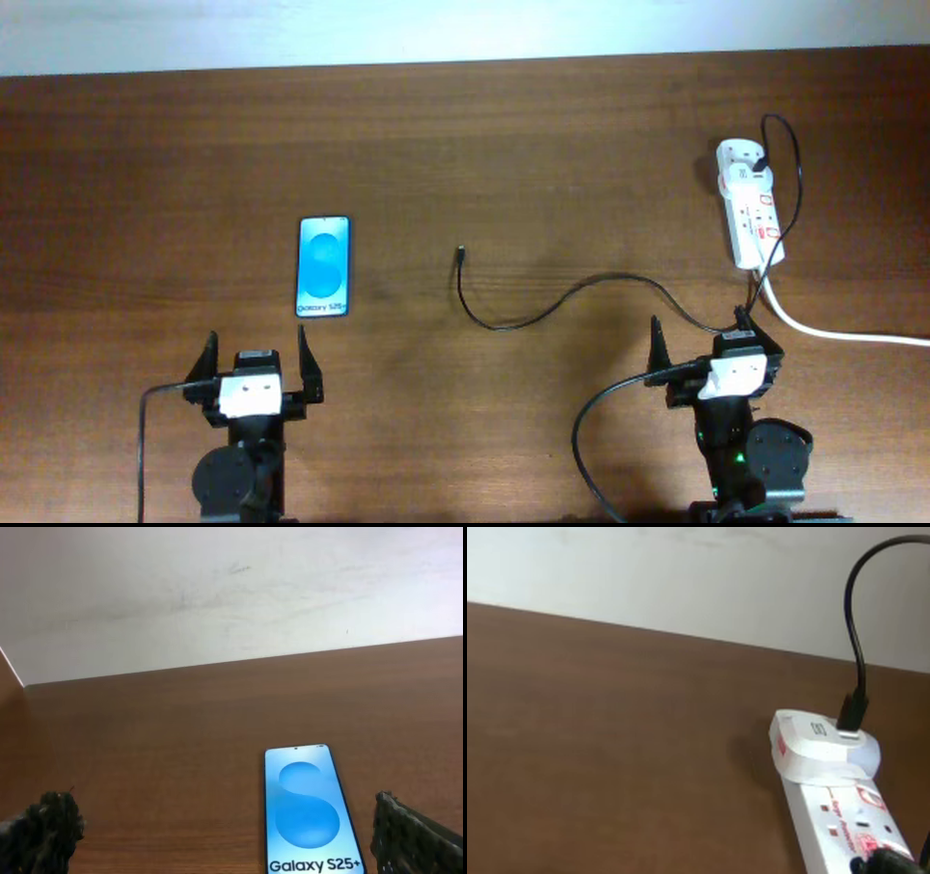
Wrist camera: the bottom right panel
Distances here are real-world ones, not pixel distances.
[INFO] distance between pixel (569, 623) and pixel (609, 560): 8.8 cm
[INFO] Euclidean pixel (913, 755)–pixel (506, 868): 37.7 cm
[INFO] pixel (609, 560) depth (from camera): 57.7 cm
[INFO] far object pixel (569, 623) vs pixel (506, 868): pixel (569, 623)
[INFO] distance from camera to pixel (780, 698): 54.2 cm
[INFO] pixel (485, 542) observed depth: 55.2 cm
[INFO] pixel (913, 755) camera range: 50.3 cm
